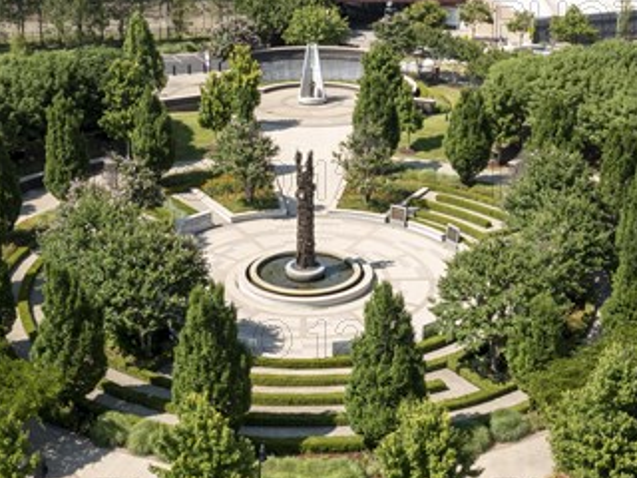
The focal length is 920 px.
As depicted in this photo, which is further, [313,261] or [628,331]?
[313,261]

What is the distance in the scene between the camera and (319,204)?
6609cm

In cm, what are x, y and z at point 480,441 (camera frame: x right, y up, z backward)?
(688, -859, -3926)

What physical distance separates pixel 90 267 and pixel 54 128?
19585 mm

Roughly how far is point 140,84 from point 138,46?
1066cm

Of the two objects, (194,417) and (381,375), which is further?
(381,375)

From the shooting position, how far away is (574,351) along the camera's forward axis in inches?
1686

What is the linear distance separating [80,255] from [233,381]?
1208cm

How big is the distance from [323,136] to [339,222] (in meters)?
18.3

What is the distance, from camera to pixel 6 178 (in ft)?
182

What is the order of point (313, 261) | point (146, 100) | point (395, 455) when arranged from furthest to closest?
point (146, 100)
point (313, 261)
point (395, 455)

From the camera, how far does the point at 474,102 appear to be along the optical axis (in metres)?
66.4

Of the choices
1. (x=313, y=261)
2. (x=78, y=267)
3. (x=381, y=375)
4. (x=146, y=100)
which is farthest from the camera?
(x=146, y=100)

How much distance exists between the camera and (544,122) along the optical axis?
62775mm

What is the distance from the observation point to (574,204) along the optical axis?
48.7 m

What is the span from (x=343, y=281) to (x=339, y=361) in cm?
892

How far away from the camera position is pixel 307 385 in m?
43.5

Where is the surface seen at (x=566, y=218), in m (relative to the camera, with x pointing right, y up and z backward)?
(12.91, 1.09, -48.29)

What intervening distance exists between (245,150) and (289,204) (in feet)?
18.0

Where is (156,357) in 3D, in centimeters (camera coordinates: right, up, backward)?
(-812, -592, -4564)

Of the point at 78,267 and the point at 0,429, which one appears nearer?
the point at 0,429

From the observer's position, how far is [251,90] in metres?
74.4

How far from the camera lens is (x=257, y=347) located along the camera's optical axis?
155 ft
